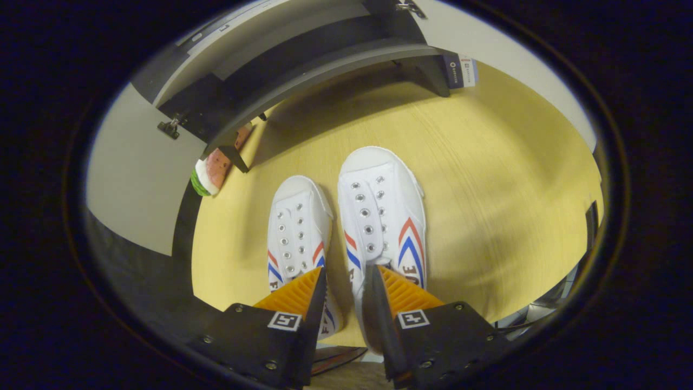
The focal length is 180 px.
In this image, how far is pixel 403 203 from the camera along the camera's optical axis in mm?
155

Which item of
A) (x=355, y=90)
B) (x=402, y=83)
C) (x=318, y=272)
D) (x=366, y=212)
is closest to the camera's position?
(x=318, y=272)

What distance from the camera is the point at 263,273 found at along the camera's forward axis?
0.785 feet

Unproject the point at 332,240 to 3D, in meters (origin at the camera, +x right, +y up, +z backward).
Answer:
(-0.019, -0.058, -0.213)

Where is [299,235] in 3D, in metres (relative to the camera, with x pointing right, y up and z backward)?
(-0.054, -0.046, -0.187)

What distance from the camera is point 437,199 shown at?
0.182 metres

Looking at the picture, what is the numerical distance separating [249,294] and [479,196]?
38.9 centimetres

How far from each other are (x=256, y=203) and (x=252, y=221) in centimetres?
4.3

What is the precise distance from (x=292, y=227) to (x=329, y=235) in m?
0.045

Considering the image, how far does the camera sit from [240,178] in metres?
0.396

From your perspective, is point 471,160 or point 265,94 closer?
point 471,160

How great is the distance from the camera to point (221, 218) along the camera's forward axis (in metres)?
0.367

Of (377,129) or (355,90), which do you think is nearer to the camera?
(377,129)

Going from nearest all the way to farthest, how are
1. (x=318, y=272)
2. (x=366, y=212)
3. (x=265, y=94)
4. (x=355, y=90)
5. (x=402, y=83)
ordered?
(x=318, y=272) → (x=366, y=212) → (x=265, y=94) → (x=402, y=83) → (x=355, y=90)

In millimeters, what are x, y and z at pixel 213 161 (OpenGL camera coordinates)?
(-380, 120, -378)

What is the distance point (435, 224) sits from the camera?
0.171m

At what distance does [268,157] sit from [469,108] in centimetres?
43.7

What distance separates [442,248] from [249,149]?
0.549m

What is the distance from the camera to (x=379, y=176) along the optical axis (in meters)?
0.179

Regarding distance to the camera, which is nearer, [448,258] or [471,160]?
[448,258]

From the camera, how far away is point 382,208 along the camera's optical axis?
0.165 meters

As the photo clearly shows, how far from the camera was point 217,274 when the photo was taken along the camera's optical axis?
29.7cm

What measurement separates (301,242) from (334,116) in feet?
0.973
